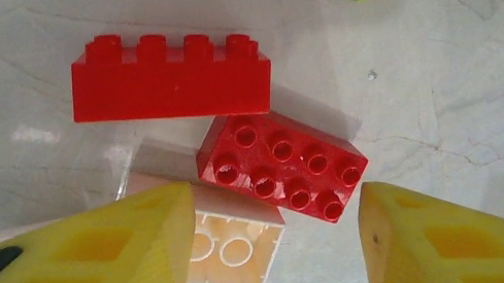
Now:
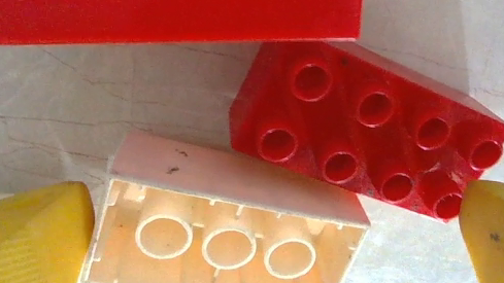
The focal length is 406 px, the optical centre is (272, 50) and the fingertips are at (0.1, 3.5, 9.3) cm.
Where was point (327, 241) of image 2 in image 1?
[259, 238]
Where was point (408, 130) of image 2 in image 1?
[304, 163]
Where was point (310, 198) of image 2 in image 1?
[247, 209]
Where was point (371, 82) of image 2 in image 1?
[280, 136]
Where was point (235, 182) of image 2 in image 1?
[200, 201]
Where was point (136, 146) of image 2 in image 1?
[136, 182]
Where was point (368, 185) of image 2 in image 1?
[282, 199]
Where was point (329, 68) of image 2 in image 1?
[255, 128]
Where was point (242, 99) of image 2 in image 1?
[204, 148]
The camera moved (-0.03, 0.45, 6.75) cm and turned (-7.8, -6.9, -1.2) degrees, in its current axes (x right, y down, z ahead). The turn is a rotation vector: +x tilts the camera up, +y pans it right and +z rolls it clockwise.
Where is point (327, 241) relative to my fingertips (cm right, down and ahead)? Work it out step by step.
Same point in image 1: (259, 238)
Lens distortion: small
With the camera's turn undone = (259, 238) rotated by (7.8, 6.9, 1.2) degrees = (304, 175)
Shift in y = 175 - 241 = -66 px
Pixels from centre = 175 - 50 = 125 px
Depth = (focal length · move down - pixels from centre · move ahead) / shift = (406 · 0.45 - 125 · 6.75) / (-66) = (182.7 - 843.75) / (-66) = -661.05 / (-66) = 10.0 cm
Right of the camera = (x - centre x) · depth / focal length = (327 - 272) · 10.0 / 406 = 1.4 cm
Down from the camera = (y - centre y) · depth / focal length = (241 - 50) · 10.0 / 406 = 4.7 cm
Offset = (right, down, depth) - fingertips = (1.4, 4.7, 10.0) - (0.1, 3.5, 9.3) = (1.3, 1.2, 0.7) cm
Would closing now pinch that exact spot? maybe
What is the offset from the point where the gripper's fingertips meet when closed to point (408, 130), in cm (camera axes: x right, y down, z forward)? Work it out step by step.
Same point in image 1: (304, 163)
Lens distortion: small
With the camera's turn undone = (304, 163) rotated by (7.8, 6.9, 1.2) degrees = (351, 108)
Shift in x = 351 - 408 = -57 px
Pixels from centre = 351 - 272 = 79 px
Depth = (focal length · move right - pixels from centre · move ahead) / shift = (406 · (-0.03) - 79 · 6.75) / (-57) = (-12.18 - 533.25) / (-57) = -545.43 / (-57) = 9.6 cm
Right of the camera = (x - centre x) · depth / focal length = (408 - 272) · 9.6 / 406 = 3.2 cm
Down from the camera = (y - centre y) · depth / focal length = (130 - 50) · 9.6 / 406 = 1.9 cm
Offset = (right, down, depth) - fingertips = (3.2, 1.9, 9.6) - (0.1, 3.5, 9.3) = (3.1, -1.6, 0.3) cm
Would closing now pinch that exact spot? maybe
